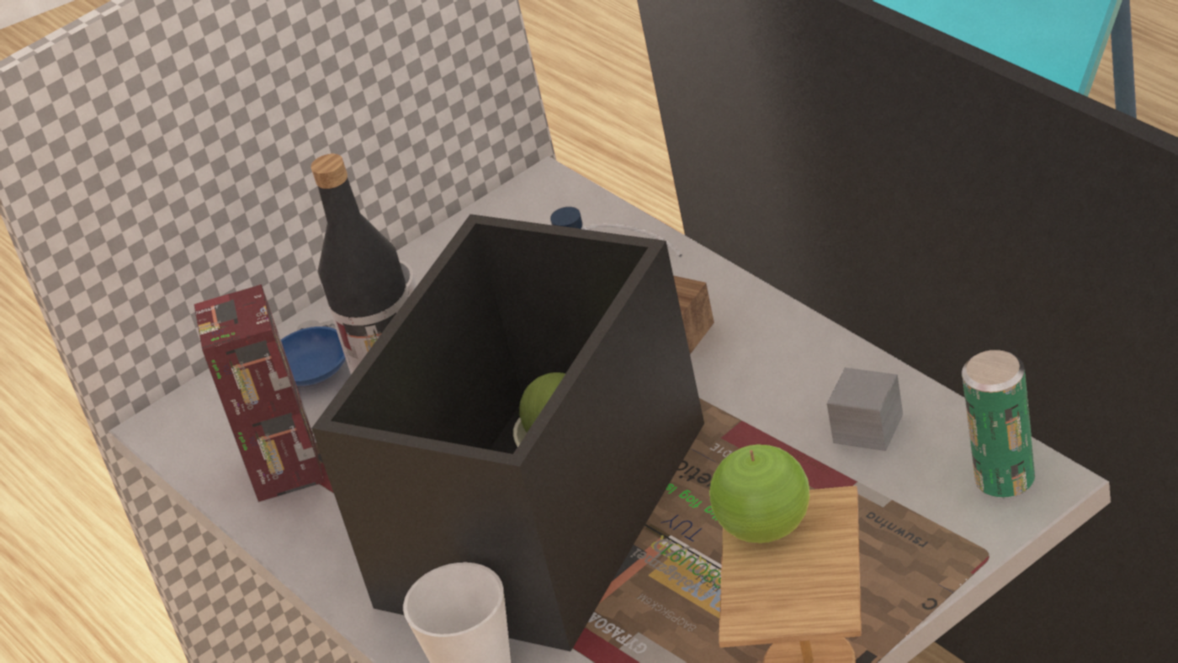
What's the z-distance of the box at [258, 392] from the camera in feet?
7.6 feet

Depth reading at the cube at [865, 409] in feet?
7.4 feet

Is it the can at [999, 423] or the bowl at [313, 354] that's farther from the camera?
The bowl

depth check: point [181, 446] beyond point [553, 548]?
Yes

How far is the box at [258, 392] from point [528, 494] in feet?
1.2 feet

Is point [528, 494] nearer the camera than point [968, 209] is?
Yes

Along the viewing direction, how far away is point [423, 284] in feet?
7.3 feet

